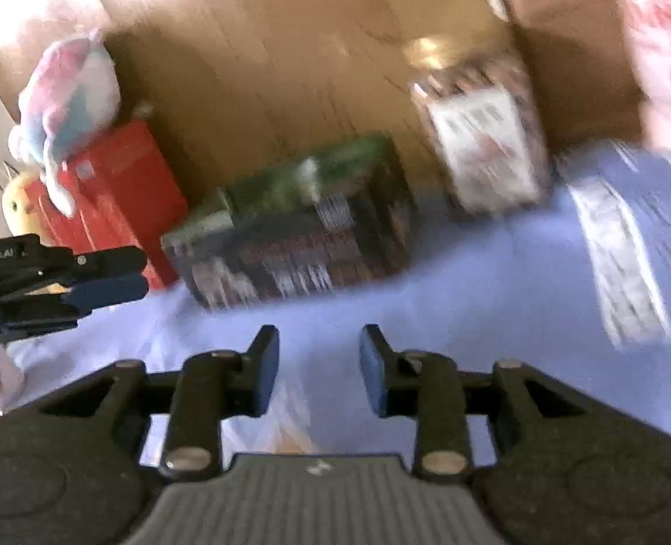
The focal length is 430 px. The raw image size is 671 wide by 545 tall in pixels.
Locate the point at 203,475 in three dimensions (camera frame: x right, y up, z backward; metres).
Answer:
(-0.019, -0.030, -0.056)

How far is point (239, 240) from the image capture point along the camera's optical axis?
1.108 ft

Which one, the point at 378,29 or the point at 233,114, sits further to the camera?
the point at 233,114

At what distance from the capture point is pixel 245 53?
0.410m

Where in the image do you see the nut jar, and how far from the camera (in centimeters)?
(484, 138), 30.0 centimeters

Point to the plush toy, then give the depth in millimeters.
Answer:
[66, 92], 375 millimeters

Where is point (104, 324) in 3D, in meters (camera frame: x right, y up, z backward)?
(-0.275, -0.068, -0.464)

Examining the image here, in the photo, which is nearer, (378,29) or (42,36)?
(378,29)

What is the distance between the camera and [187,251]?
0.362m

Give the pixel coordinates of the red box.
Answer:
[118, 202]

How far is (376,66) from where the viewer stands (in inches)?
15.18

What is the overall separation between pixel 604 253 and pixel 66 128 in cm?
51.3

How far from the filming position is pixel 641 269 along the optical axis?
0.208 metres

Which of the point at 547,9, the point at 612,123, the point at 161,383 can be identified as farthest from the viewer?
the point at 612,123

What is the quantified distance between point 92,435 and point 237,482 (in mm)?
26

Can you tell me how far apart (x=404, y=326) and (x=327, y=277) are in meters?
0.083

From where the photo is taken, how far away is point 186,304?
423mm

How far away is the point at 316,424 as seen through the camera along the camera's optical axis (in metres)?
0.234

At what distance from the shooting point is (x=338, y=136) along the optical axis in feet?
1.474

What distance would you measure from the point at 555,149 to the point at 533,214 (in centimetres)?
10.3
